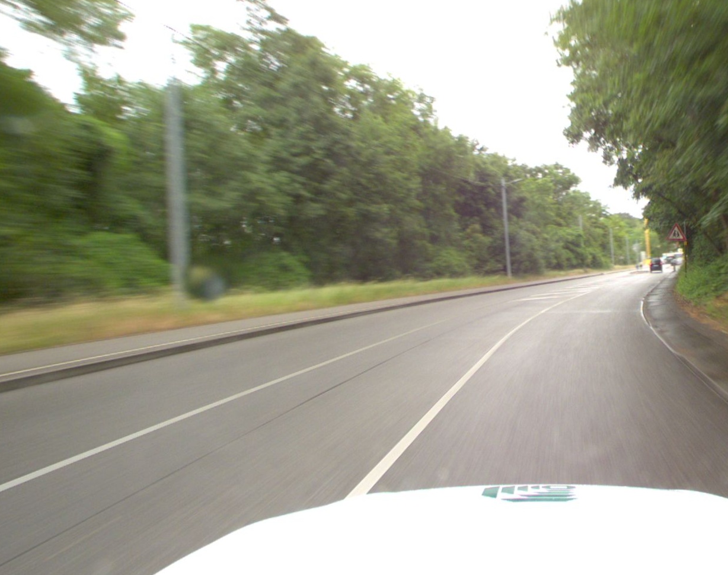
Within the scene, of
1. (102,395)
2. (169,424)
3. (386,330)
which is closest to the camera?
(169,424)

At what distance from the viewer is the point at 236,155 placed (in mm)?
27638

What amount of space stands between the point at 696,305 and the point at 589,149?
15823 mm

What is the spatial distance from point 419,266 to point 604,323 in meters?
28.5

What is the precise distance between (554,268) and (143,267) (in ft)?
176

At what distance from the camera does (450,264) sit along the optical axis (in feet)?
140

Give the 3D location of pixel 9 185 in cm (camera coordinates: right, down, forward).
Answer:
(-876, -267, 1797)

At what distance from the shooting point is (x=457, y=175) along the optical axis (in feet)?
146

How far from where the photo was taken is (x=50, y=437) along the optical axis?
643 centimetres

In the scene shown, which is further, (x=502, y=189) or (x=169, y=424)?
(x=502, y=189)

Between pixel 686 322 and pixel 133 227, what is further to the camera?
pixel 133 227

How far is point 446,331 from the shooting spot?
13.9 meters

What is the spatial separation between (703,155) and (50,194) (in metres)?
19.3

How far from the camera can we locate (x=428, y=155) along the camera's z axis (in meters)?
44.7

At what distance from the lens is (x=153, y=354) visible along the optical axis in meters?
11.5

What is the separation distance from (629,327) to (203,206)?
62.9 feet

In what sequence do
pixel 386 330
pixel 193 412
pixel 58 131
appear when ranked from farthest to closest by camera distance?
pixel 58 131, pixel 386 330, pixel 193 412

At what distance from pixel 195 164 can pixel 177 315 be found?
13.7 metres

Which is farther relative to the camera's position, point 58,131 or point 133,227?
point 133,227

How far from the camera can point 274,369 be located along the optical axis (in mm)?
9766

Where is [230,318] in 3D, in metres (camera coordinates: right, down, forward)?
(-3.71, 0.90, 19.19)

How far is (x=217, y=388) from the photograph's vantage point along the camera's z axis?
27.3 ft

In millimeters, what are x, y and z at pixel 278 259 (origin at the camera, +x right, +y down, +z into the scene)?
(-3668, -1344, 29702)
